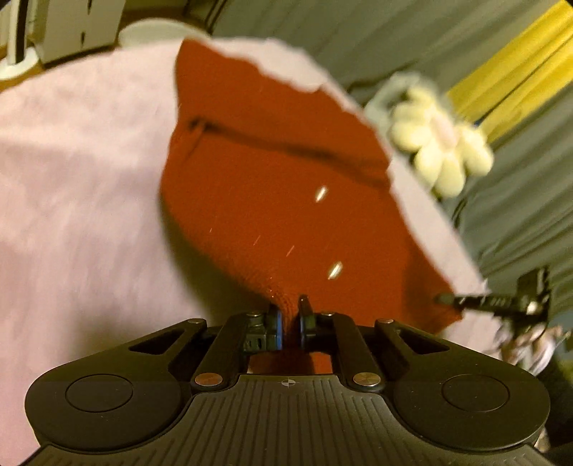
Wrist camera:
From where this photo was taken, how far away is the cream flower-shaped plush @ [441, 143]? 91.3 centimeters
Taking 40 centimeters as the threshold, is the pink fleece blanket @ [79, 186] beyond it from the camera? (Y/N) N
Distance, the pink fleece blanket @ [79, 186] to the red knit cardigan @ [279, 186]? 23.5 centimeters
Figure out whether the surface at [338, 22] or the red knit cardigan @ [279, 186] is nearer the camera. the red knit cardigan @ [279, 186]
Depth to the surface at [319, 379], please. 6.2 centimeters
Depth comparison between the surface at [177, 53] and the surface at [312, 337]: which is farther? the surface at [177, 53]
